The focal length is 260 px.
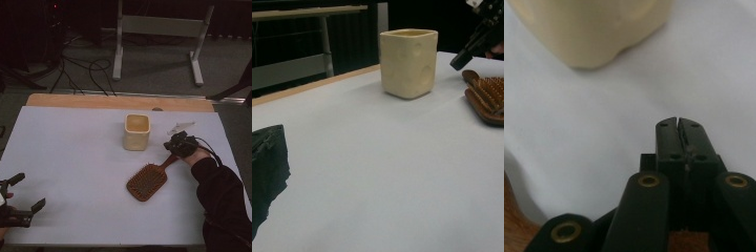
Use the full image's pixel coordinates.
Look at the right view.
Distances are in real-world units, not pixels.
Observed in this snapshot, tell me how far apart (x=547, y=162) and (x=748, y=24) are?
6.30 inches

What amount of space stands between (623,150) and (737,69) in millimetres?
91

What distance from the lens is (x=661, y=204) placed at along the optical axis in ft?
0.202

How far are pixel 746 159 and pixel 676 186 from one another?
79mm

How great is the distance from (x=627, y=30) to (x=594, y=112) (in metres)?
0.048

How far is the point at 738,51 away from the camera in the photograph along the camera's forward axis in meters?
0.166

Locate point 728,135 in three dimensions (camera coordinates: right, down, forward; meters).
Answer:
(0.056, 0.005, 0.142)

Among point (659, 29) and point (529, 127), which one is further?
point (659, 29)

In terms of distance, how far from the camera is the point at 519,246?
107 mm

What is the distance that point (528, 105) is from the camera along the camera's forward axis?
14.4cm

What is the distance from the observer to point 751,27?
0.174 metres

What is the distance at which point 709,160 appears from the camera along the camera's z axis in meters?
0.075

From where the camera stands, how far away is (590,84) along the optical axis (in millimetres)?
151

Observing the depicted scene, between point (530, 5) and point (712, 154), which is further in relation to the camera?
point (530, 5)

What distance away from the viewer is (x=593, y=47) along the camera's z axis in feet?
0.432

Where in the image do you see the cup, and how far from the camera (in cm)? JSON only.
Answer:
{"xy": [584, 20], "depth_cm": 11.4}

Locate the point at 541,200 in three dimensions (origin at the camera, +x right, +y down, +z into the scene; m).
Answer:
(-0.042, 0.036, 0.127)

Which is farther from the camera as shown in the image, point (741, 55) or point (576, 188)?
point (741, 55)
